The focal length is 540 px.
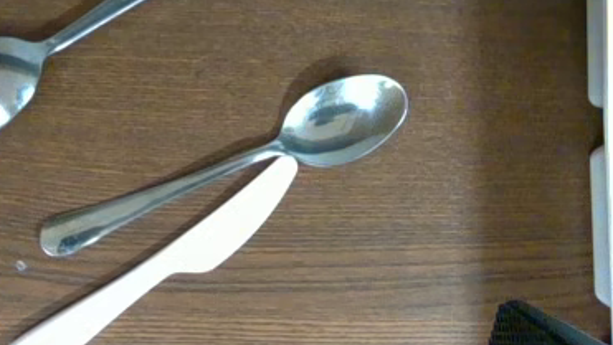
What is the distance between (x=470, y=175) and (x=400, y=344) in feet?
0.310

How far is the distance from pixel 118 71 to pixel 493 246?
216mm

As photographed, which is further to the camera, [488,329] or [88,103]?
[488,329]

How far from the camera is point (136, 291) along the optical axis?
0.859 ft

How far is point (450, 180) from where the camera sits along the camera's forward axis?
294 millimetres

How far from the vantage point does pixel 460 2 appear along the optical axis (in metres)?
0.301

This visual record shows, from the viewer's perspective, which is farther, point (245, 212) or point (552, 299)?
point (552, 299)

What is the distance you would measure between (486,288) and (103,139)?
213 mm

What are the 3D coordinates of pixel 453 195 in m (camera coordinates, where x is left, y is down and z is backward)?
(-0.076, 0.012, -0.294)

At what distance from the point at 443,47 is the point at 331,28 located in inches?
2.44

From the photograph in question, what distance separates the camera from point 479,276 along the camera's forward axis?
0.294 meters

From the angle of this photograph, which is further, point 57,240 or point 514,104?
point 514,104

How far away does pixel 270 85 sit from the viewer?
0.921 feet

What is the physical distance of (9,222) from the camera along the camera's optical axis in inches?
10.05

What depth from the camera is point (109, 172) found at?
0.265 metres

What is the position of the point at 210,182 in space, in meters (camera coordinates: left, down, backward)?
(0.050, 0.005, -0.272)

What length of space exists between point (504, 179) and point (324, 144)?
0.099m

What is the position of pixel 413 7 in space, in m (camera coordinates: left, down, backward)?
(-0.058, -0.090, -0.296)

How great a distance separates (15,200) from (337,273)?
168mm

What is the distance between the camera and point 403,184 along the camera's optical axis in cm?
29.0

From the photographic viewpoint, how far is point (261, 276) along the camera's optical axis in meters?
0.275
